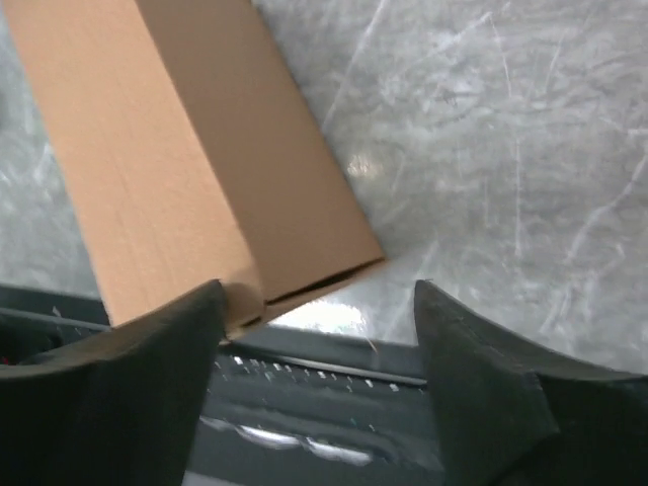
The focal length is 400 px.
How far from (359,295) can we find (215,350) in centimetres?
20.6

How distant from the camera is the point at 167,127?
6.79 inches

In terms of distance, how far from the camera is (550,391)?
0.06 m

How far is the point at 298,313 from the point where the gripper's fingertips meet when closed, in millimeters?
207

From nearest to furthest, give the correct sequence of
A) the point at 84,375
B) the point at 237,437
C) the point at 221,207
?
1. the point at 84,375
2. the point at 221,207
3. the point at 237,437

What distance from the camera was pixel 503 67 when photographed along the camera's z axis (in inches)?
11.89

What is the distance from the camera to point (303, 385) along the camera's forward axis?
34.8cm

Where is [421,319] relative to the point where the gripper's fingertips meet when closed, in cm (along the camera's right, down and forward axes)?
(3.6, 0.8, -1.4)

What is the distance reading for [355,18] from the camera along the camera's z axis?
0.33m

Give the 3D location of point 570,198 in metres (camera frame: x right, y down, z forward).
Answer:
(0.176, -0.031, 0.290)

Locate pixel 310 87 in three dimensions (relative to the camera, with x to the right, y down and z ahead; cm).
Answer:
(-1.8, -13.3, 34.4)

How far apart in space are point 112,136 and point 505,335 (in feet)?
0.61

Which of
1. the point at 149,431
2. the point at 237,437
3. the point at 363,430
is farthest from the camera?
the point at 237,437

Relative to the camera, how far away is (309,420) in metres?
0.34

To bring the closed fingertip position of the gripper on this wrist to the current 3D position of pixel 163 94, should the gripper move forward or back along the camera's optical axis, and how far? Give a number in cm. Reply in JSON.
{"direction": "forward", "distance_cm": 2.3}

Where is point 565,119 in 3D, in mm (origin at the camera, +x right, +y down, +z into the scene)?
(172, -89, 291)

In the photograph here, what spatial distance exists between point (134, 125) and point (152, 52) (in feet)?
0.11

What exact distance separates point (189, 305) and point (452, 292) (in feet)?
0.79

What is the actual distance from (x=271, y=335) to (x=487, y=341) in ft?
0.95

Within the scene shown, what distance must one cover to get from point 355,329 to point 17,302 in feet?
1.27

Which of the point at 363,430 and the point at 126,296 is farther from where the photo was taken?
the point at 363,430

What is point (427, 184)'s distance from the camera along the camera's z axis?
318 millimetres

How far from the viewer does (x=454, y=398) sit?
10.0 cm

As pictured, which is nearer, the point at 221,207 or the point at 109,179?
the point at 221,207

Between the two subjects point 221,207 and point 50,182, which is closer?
point 221,207

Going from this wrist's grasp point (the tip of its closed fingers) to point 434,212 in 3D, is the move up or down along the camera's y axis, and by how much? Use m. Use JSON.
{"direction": "up", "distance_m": 0.041}

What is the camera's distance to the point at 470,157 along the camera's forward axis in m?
0.31
